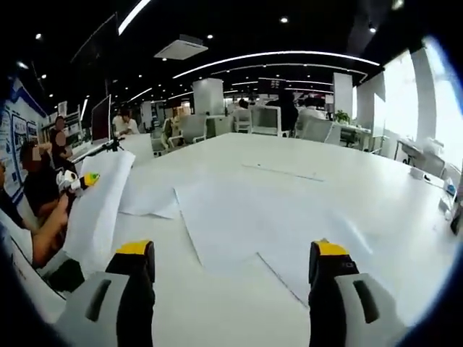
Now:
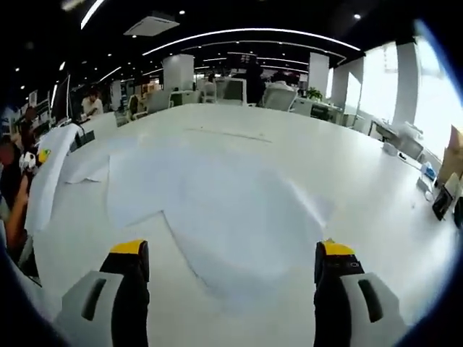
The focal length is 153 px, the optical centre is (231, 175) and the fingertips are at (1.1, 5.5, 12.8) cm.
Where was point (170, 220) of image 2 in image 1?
[268, 260]
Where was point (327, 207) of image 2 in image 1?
[373, 239]
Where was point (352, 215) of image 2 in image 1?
[391, 244]
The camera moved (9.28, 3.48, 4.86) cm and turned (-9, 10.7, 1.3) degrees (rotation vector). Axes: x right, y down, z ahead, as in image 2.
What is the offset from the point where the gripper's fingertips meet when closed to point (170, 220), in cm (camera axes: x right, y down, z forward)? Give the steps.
Match in image 1: (268, 260)
Lens distortion: too large to triangulate
Depth by eye ≈ 17.1 cm
Right of the camera ≈ -7.6 cm
Down from the camera ≈ 5.6 cm
Offset = (right, down, depth) - fingertips = (-7.6, 5.6, 17.1) - (1.1, 5.5, 12.8) = (-8.7, 0.1, 4.3) cm
If I closed now, would that point be between the fingertips? no
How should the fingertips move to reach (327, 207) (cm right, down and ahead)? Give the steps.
Match in image 1: (373, 239)
Lens distortion: too large to triangulate
Depth by eye ≈ 19.1 cm
Right of the camera ≈ 14.2 cm
Down from the camera ≈ 4.8 cm
Offset = (right, down, depth) - fingertips = (14.2, 4.8, 19.1) - (1.1, 5.5, 12.8) = (13.1, -0.7, 6.3) cm
If I closed now, would that point be between the fingertips? no
